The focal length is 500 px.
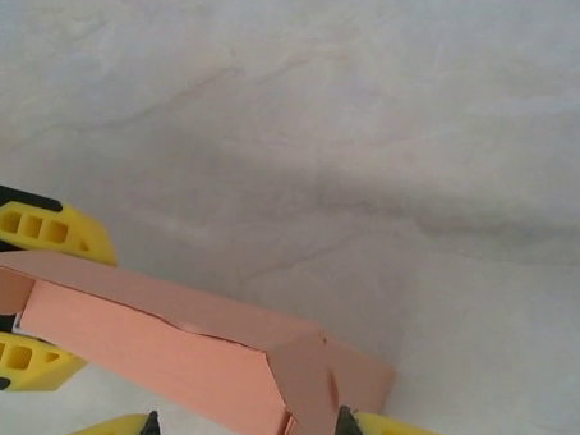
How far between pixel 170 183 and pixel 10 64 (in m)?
0.35

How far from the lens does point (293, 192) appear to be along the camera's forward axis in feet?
1.04

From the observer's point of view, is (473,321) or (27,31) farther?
(27,31)

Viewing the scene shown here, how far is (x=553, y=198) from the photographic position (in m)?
0.25

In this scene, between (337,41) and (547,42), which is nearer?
(547,42)

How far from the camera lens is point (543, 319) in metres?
0.23

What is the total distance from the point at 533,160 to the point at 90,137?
1.170 ft

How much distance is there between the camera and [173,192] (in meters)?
0.37

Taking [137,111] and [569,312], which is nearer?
[569,312]

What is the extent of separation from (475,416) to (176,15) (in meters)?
0.39

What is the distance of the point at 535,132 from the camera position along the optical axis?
0.864 ft

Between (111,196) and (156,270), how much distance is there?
0.300 ft

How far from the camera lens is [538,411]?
218mm

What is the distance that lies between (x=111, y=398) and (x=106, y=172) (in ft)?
0.62

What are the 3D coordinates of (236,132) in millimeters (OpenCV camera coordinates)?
(-38, -60, 360)

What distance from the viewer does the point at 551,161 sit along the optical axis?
0.837ft

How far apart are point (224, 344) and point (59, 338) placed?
0.09m

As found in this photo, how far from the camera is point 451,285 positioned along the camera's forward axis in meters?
0.25

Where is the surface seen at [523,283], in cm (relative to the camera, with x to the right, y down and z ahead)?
(10.7, 3.1, 24.0)

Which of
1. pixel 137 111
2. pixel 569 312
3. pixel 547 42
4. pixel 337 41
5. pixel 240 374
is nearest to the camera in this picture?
pixel 240 374

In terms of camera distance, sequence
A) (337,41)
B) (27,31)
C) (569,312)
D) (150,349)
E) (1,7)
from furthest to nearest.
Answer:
1. (1,7)
2. (27,31)
3. (337,41)
4. (569,312)
5. (150,349)

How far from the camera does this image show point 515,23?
0.953ft

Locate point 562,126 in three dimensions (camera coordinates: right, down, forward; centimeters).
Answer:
(13.1, -4.4, 25.9)
